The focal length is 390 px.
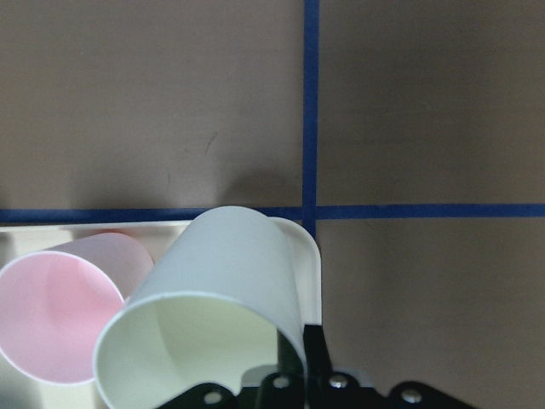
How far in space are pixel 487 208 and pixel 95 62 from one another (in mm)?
291

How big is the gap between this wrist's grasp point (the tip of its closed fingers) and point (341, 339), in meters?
0.15

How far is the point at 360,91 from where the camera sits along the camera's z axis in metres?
0.27

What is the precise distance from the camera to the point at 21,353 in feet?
0.72

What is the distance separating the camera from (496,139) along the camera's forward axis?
27.6cm

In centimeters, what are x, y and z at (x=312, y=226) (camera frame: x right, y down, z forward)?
(2.8, 1.5, 28.7)

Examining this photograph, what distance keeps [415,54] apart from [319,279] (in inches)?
6.62

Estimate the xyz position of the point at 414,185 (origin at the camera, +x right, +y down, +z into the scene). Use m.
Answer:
(0.100, -0.015, 0.281)

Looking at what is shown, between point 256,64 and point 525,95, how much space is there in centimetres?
18.6

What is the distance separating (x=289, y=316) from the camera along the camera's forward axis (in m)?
0.14

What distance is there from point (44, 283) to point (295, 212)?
0.17 meters

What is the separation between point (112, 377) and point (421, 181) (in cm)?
22.7

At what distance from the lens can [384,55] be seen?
265mm

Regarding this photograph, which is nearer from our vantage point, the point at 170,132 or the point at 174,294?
the point at 174,294

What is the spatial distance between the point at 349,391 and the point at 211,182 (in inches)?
7.72

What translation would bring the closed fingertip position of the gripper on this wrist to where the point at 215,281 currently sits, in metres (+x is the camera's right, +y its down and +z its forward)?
(-0.033, -0.032, -0.025)

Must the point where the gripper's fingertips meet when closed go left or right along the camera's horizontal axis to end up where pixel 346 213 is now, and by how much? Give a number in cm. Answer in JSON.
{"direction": "right", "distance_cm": 3.9}

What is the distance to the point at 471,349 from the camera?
30.5 cm

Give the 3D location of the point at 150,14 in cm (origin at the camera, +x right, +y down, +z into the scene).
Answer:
(-8.2, -12.6, 26.0)

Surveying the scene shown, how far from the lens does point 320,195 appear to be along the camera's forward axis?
28.3 centimetres

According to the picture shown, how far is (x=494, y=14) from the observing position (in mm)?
261

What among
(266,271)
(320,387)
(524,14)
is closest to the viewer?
(320,387)

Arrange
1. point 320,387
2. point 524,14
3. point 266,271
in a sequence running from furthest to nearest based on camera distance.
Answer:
point 524,14, point 266,271, point 320,387

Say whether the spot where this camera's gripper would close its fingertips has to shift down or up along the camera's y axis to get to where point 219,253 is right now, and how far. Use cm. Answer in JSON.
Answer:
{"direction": "up", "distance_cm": 3.9}

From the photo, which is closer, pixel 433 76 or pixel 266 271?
pixel 266 271

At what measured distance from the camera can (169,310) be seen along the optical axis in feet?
0.61
